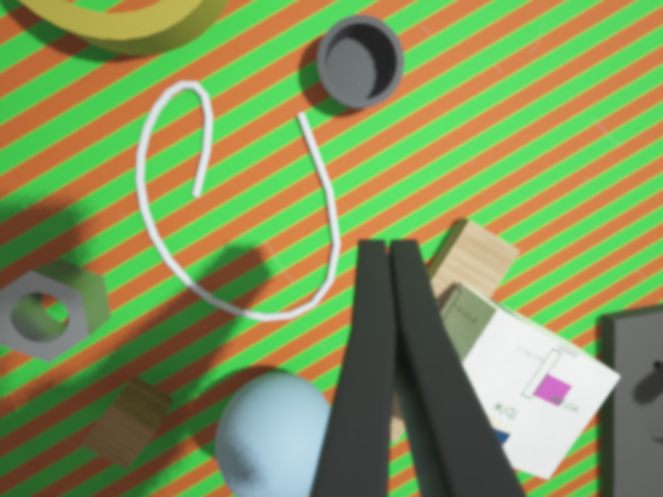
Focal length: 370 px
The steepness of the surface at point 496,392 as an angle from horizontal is 9°.
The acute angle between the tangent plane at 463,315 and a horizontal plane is 81°.
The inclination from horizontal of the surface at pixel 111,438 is 0°.
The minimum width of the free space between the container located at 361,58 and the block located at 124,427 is 17.7cm.
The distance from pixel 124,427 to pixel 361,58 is 21.0cm.
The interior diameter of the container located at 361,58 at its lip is 3.3cm.
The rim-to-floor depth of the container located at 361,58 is 1.4cm.
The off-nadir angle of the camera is 15°.
